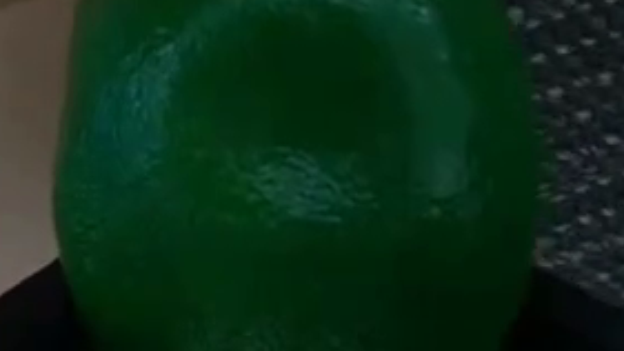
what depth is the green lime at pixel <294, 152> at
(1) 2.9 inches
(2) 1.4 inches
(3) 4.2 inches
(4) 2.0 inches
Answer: 1
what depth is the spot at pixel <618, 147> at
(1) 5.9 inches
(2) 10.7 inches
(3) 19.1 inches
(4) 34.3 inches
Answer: 1
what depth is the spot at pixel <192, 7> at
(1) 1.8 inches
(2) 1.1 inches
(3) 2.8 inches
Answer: 3
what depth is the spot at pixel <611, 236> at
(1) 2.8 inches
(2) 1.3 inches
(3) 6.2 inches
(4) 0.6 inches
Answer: 3
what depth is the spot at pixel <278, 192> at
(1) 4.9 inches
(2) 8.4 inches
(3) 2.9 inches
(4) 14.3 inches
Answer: 3
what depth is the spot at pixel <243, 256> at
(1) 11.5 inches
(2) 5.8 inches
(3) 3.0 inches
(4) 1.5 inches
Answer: 3
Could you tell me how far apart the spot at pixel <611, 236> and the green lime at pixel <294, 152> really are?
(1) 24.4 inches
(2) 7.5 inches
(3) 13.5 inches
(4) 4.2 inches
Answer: 4
